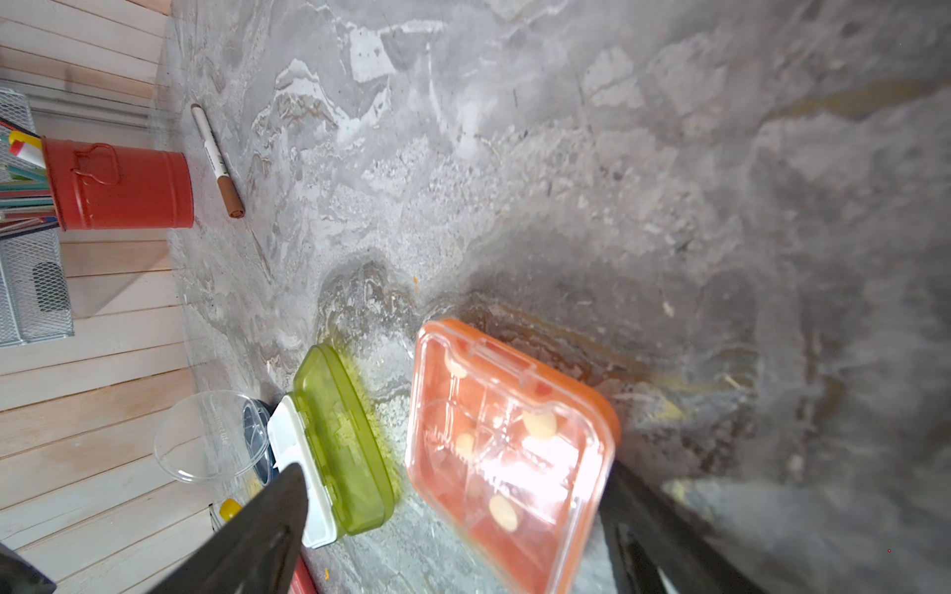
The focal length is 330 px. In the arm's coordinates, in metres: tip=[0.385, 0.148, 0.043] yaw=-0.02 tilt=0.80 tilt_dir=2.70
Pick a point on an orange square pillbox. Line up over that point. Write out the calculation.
Orange square pillbox: pixel (509, 447)
Spot straight below the gripper: (487, 460)
Gap right in the picture ~ 0.009 m
Gap up in the picture ~ 0.008 m
Picture right, in the arm's axes = (cos(yaw), sin(yaw)) = (cos(-0.02), sin(-0.02)) = (1.000, -0.020)
Picture up, in the arm's axes = (-sin(yaw), cos(yaw)) = (0.020, 1.000)
Move = gap right * picture right + gap up * picture up = 0.009 * (1.000, -0.020) + 0.008 * (0.020, 1.000) = (0.009, 0.008) m
Target = tip + move = (0.385, 0.148) + (0.009, 0.008) = (0.394, 0.156) m
Distance to move = sqrt(0.009**2 + 0.008**2) = 0.012 m
Already lined up (within 0.02 m)? 0.012 < 0.02, so yes
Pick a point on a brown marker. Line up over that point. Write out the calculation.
Brown marker: pixel (218, 162)
Spot straight below the gripper: (487, 460)
Gap right in the picture ~ -0.313 m
Gap up in the picture ~ 0.122 m
Picture right, in the arm's axes = (cos(yaw), sin(yaw)) = (cos(-0.02), sin(-0.02)) = (1.000, -0.020)
Picture up, in the arm's axes = (-sin(yaw), cos(yaw)) = (0.020, 1.000)
Move = gap right * picture right + gap up * picture up = -0.313 * (1.000, -0.020) + 0.122 * (0.020, 1.000) = (-0.311, 0.128) m
Target = tip + move = (0.385, 0.148) + (-0.311, 0.128) = (0.074, 0.276) m
Distance to move = sqrt((-0.311)**2 + 0.128**2) = 0.336 m
Already lined up (within 0.02 m)? 0.336 >= 0.02, so no
